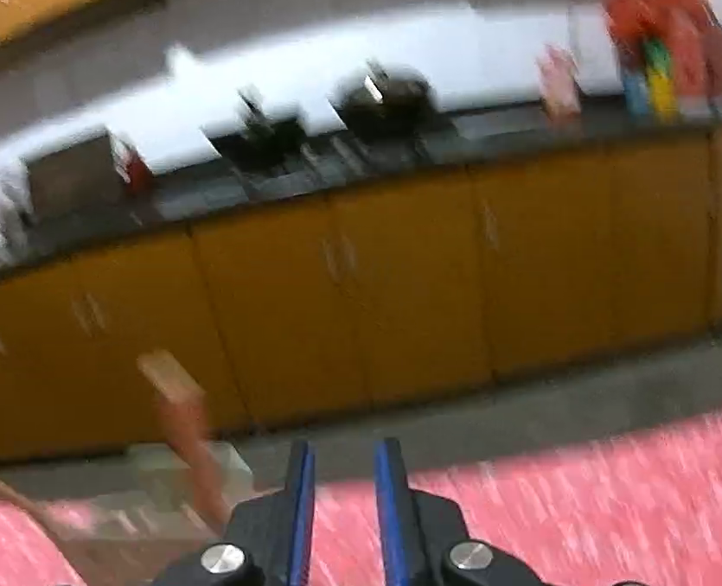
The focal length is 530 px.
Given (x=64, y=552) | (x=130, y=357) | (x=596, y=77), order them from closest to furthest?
(x=64, y=552) → (x=130, y=357) → (x=596, y=77)

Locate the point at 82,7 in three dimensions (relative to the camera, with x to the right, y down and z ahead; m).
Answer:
(-0.878, -0.937, 1.357)

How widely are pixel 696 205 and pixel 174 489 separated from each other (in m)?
1.65

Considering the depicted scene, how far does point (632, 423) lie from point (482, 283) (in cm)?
60.1

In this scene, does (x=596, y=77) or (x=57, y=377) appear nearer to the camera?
(x=57, y=377)

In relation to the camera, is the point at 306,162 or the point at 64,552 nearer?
the point at 64,552

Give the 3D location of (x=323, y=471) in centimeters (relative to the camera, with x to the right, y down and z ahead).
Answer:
(-10.3, 50.2, 143.6)

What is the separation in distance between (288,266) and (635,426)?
108.0 centimetres

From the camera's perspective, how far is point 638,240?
1.44 m

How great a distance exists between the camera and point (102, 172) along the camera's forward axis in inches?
71.32

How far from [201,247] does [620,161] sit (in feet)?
3.94

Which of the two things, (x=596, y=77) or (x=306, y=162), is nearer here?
(x=306, y=162)

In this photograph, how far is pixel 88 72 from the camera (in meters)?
1.73

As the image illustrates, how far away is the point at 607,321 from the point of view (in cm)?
153.2

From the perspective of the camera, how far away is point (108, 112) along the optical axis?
178.5 cm

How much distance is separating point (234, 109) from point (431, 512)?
6.295 feet

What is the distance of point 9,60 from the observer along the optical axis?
1564 millimetres

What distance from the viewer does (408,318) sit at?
1499 millimetres

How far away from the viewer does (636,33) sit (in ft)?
5.22

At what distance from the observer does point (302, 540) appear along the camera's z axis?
0.08 metres

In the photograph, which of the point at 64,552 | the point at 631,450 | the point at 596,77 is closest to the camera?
the point at 64,552

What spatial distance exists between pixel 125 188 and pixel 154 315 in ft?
2.19

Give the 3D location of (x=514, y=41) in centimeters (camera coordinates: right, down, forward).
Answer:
(57.1, -93.5, 175.7)
